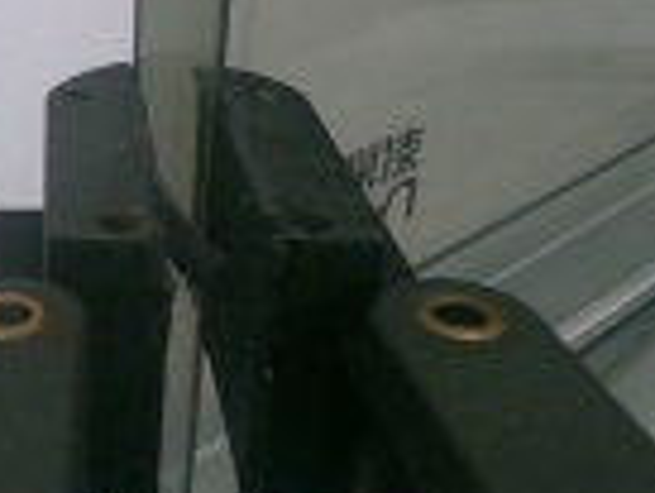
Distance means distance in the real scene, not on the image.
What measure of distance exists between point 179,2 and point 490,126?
0.336ft

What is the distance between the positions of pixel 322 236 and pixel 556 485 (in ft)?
0.078

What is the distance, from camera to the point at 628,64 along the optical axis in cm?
21.5

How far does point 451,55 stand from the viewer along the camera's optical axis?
0.572 feet

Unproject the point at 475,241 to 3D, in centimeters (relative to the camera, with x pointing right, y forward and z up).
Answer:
(2.5, 19.8, 0.1)

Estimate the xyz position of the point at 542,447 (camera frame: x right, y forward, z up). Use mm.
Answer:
(12, 67, -11)

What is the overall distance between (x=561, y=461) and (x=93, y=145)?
0.048 metres

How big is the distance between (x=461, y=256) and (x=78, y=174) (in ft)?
0.385

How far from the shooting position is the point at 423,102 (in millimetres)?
173

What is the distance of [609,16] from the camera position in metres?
0.203

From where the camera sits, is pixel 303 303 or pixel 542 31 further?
pixel 542 31

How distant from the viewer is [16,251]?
0.086m

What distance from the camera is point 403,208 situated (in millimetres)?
182

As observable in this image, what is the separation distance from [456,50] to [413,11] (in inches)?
0.61

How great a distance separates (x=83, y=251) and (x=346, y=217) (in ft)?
0.065

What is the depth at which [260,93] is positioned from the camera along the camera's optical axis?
9.9 cm

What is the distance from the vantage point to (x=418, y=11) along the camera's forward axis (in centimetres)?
16.4

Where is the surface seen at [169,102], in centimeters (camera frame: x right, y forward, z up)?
(-1.5, 10.0, 1.4)

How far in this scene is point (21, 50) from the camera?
220 millimetres
